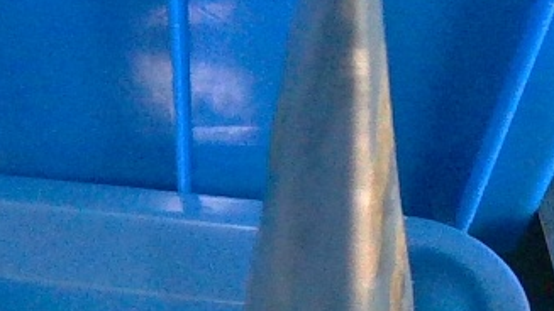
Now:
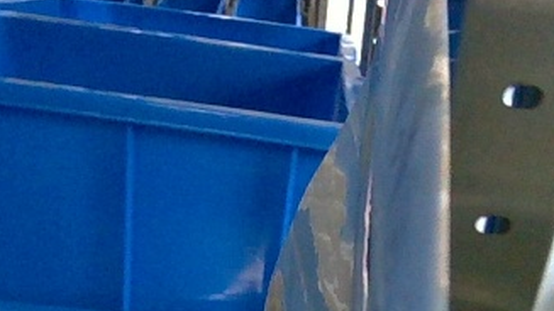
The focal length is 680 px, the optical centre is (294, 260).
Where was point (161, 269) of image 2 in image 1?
[263, 100]
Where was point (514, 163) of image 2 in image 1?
out of view
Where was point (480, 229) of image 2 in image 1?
out of view
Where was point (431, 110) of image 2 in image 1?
moved
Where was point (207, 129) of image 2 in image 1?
out of view
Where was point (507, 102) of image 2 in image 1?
out of view
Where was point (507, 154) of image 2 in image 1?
out of view
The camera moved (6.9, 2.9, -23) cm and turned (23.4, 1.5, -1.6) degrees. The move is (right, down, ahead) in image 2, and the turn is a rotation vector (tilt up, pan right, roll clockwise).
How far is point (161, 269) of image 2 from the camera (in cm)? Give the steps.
Same point in image 1: (263, 100)
Lens distortion: small
With the camera's turn undone = (263, 100) rotated by (-23.4, -1.5, 1.6) degrees = (246, 381)
Shift in y = 381 - 269 = 112 px
Pixels from centre = 381 - 260 = 121 px
Depth = (focal length * move down - pixels from centre * move ahead) / shift = (680 * 2.9 - 121 * (-23)) / 112 = (1972 - (-2783)) / 112 = 4755 / 112 = 42.5 cm
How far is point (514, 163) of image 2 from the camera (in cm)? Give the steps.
Same point in image 1: out of view, so can't triangulate
Estimated depth ≈ 23.4 cm
